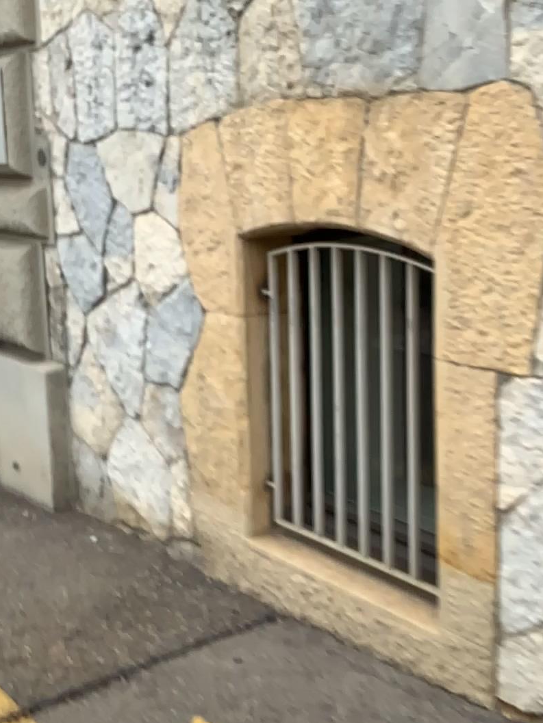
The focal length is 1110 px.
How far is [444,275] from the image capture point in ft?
8.91

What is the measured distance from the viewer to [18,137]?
15.0ft

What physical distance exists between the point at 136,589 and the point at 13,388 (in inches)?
51.6

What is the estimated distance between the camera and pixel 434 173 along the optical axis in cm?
269

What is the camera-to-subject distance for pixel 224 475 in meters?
3.72

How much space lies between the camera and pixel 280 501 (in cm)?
365

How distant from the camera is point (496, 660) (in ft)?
9.09

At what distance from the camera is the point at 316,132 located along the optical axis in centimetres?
305

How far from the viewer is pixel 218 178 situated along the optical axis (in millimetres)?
3454

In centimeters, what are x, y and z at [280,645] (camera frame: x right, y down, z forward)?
(3, 84, 331)

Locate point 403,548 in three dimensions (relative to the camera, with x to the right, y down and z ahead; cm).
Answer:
(42, 59, 355)

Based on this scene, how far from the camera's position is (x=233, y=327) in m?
3.57

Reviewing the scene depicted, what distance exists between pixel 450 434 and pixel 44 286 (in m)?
2.32

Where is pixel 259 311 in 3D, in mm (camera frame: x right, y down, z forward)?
(-37, -158, 3508)
